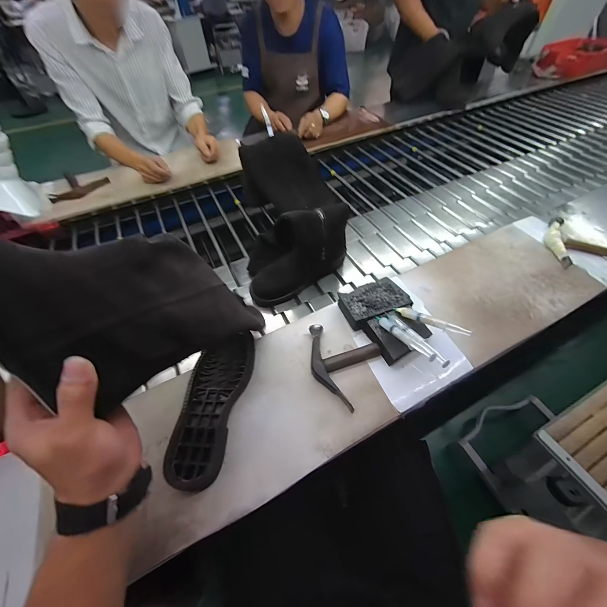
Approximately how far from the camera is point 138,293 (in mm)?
275

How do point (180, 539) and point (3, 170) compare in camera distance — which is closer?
point (180, 539)

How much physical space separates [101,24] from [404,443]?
146.6 cm

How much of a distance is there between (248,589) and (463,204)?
3.529 ft

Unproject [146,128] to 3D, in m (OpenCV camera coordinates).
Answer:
(-0.644, -0.721, 1.145)

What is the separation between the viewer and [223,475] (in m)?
0.424

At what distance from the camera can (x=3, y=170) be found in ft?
2.161

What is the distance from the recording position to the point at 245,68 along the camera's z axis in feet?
4.013

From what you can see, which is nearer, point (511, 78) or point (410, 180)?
point (410, 180)

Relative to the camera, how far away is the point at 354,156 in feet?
3.678

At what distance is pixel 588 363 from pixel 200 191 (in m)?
1.827

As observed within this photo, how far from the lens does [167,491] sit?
15.85 inches

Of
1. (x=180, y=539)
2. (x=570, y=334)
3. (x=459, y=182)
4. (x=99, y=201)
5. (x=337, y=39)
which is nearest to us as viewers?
(x=180, y=539)

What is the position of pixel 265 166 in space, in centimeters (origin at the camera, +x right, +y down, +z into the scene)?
(-11.1, -40.2, 81.5)

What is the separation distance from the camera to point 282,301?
0.676m

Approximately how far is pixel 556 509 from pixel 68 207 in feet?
5.454

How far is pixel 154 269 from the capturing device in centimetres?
29.0

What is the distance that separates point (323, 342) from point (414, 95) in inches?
62.74

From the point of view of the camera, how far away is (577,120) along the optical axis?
129.5 centimetres

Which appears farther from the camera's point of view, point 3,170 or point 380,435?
point 3,170

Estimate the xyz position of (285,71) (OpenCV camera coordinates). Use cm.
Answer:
(-8.1, -103.1, 123.8)

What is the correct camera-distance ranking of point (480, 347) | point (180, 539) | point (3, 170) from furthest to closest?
point (3, 170) → point (480, 347) → point (180, 539)

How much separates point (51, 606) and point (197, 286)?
29.4 centimetres
